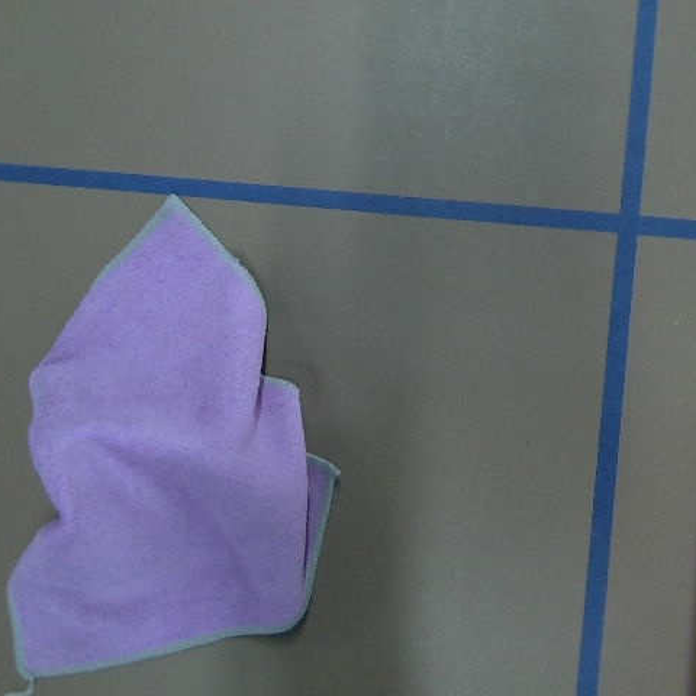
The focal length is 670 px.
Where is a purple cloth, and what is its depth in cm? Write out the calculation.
Location: (189, 493)
Endpoints: (160, 653), (205, 228)
Size in the image = √((205 - 160)² + (653 - 228)²) = 427 px
Actual size ≈ 22.7 cm
Depth = focal length · actual size / size in the image = 670 · 22.7 / 427 = 35.6 cm
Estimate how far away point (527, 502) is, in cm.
34.0
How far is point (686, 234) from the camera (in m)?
0.344
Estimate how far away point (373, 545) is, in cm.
34.7
